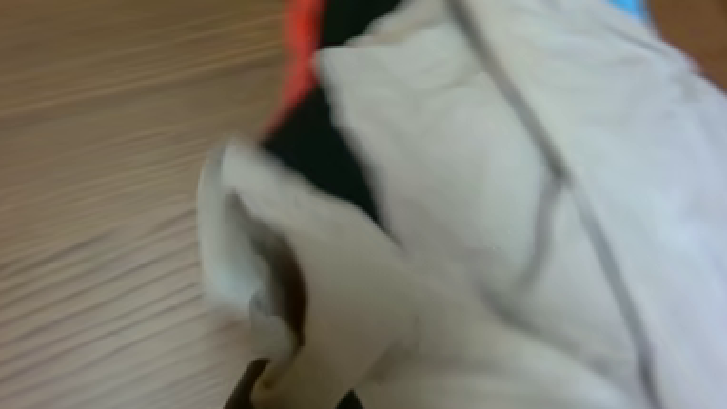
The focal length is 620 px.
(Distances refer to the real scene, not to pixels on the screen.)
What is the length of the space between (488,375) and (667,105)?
212 mm

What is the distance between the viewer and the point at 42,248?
0.352m

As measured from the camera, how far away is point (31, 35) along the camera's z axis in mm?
380

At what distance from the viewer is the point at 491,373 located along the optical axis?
0.355m

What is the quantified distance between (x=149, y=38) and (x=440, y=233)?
0.229 m

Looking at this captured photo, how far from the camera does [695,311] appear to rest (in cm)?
38.3

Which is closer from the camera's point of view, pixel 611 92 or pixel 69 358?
pixel 69 358

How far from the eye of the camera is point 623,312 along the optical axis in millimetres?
374

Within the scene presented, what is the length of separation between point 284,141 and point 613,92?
0.695 ft

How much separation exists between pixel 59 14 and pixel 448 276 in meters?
0.303

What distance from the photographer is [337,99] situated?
37.2cm

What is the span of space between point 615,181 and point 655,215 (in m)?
0.030

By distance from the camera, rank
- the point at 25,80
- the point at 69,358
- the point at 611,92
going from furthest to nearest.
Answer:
the point at 611,92 > the point at 25,80 > the point at 69,358

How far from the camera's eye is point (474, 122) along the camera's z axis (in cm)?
38.0

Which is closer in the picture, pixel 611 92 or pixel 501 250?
pixel 501 250

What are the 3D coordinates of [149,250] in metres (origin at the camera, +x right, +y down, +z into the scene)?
(-0.131, 0.028, 0.367)

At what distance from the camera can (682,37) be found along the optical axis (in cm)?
49.0

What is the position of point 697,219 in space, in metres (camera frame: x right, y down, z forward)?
(0.199, 0.008, 0.396)

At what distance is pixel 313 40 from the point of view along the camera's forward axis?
1.355 feet

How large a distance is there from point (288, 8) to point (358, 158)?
0.423 ft

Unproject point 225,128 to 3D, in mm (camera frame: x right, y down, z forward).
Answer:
(-90, -50, 395)

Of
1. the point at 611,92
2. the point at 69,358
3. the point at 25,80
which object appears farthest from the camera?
the point at 611,92
